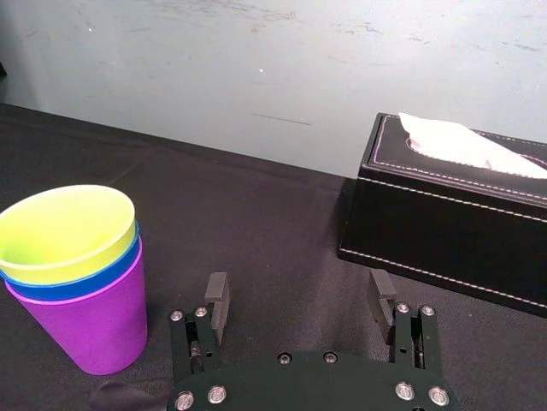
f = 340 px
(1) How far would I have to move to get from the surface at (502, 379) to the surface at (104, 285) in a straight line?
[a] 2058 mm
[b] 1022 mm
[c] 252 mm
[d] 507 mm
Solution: c
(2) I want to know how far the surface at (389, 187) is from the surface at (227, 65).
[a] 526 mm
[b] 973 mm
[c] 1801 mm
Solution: a
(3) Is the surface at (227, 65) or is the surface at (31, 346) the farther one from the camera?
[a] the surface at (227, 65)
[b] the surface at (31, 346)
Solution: a
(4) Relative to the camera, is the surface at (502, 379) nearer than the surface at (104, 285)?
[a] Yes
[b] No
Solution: b
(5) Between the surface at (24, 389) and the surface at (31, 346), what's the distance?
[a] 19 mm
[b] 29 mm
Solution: b
